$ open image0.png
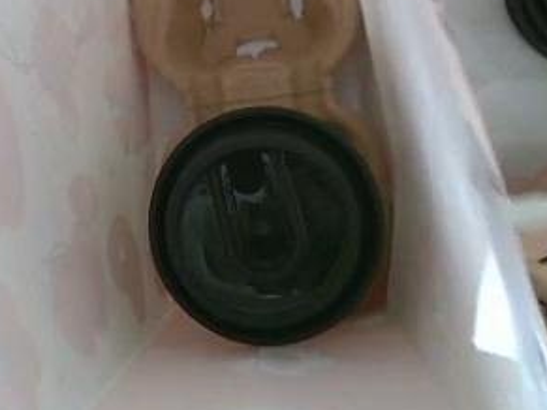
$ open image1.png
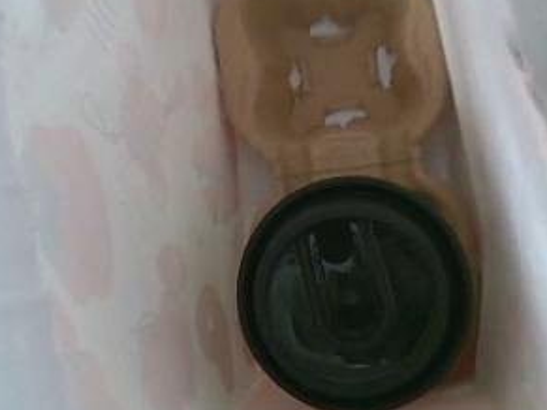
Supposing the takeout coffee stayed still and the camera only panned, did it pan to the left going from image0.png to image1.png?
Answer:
Yes.
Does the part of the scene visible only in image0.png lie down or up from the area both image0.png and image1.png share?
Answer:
Down.
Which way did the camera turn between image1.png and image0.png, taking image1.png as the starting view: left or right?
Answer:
Right.
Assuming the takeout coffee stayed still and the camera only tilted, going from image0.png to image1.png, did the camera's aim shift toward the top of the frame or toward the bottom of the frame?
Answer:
Toward the top of the frame.
